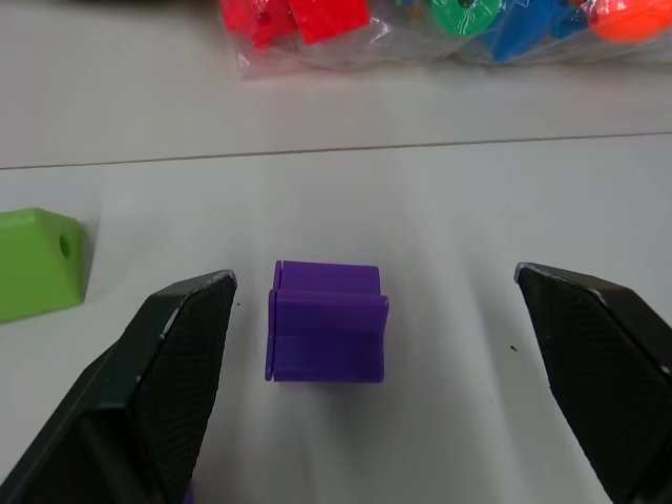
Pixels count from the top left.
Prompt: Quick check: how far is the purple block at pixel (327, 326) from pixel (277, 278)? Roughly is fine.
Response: 0.02 meters

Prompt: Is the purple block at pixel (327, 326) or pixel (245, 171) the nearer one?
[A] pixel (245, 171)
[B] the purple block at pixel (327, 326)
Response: B

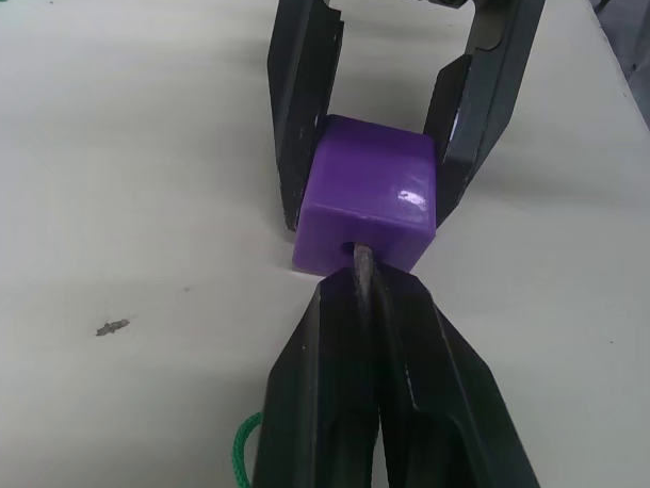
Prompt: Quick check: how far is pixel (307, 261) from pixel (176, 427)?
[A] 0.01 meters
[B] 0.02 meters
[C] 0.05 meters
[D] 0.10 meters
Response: C

